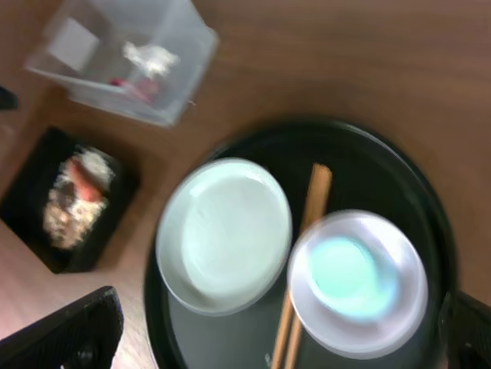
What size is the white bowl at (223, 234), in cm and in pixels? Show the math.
Physical span ≈ 19.1 cm
Edge pixels: (194, 311), (253, 163)
Span in the image = √((253 − 194)² + (311 − 163)²) = 159 px
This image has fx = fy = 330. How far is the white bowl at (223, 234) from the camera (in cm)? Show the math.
Distance = focal length × physical span ÷ span in the image = 330 × 19.1 ÷ 159 = 39.6 cm
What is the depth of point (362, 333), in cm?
28.2
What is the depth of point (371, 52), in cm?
43.6
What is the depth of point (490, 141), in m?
0.339
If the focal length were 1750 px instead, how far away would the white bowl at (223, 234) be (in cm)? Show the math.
Distance = focal length × physical span ÷ span in the image = 1750 × 19.1 ÷ 159 = 210.2 cm
